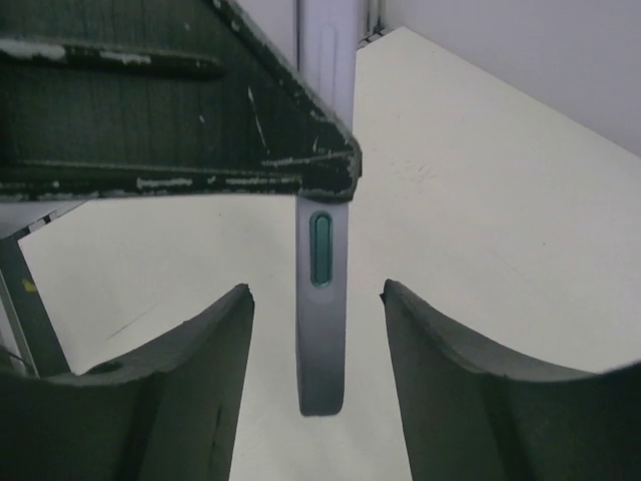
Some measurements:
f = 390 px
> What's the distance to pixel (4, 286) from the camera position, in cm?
About 47.9 centimetres.
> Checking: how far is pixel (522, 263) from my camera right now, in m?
About 0.441 metres.
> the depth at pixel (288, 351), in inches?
About 16.0 inches.
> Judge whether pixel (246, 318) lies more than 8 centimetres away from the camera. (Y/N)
Y.
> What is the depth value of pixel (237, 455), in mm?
About 357 millimetres.
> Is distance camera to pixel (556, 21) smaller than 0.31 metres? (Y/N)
N.
